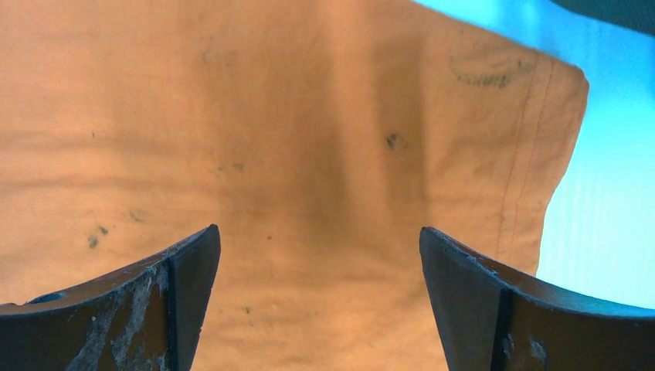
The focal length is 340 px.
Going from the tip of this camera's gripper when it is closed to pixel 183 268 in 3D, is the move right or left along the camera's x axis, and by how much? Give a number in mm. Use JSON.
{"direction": "left", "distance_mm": 43}

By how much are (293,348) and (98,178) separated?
0.457 ft

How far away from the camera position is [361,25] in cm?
14.8

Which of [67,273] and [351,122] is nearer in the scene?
[351,122]

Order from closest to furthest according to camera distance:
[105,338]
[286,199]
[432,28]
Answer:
1. [105,338]
2. [432,28]
3. [286,199]

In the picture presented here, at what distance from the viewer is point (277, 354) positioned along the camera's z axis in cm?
19.0

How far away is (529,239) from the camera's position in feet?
0.54

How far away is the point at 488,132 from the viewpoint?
0.15m

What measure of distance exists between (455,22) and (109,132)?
6.80 inches

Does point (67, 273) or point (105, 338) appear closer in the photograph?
point (105, 338)

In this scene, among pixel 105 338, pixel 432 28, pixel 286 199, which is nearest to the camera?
pixel 105 338

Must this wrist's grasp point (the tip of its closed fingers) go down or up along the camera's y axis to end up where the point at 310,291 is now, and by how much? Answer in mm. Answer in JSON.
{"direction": "down", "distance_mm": 35}

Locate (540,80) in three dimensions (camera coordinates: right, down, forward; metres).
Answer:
(0.095, -0.048, 0.148)

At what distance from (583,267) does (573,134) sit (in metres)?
0.07

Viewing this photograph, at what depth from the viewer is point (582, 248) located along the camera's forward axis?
0.541 ft

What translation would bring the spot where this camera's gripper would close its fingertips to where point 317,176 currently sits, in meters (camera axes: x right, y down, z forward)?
(-0.001, -0.026, 0.016)

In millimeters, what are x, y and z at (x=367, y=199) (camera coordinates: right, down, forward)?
(20, 6, 166)

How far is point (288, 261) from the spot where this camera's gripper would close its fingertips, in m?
0.04

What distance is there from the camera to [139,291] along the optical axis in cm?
8.4

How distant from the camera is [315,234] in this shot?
0.17 m

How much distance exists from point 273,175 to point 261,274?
5.5 centimetres

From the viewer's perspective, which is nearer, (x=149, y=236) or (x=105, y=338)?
(x=105, y=338)

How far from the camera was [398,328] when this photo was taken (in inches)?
7.14

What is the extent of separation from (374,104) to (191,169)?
9.5 cm

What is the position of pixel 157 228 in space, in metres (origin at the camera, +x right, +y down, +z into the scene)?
(-0.090, 0.022, 0.176)

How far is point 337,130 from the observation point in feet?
0.52

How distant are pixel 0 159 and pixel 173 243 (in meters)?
0.10
